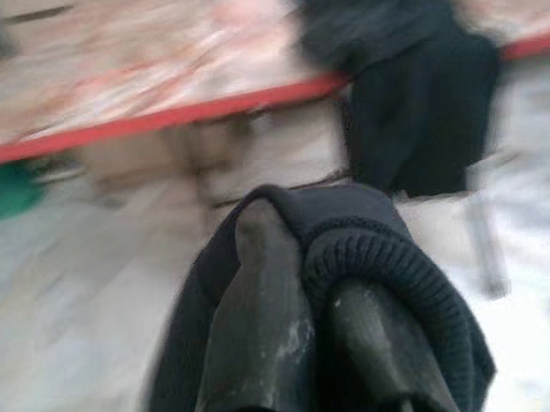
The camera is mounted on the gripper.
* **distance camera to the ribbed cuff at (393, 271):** 61 mm.
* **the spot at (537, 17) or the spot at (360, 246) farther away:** The spot at (537, 17).
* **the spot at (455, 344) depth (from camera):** 62 mm.
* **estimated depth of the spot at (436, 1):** 423 mm.
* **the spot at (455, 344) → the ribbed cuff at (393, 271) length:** 17 mm.
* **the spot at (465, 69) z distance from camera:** 369 mm.
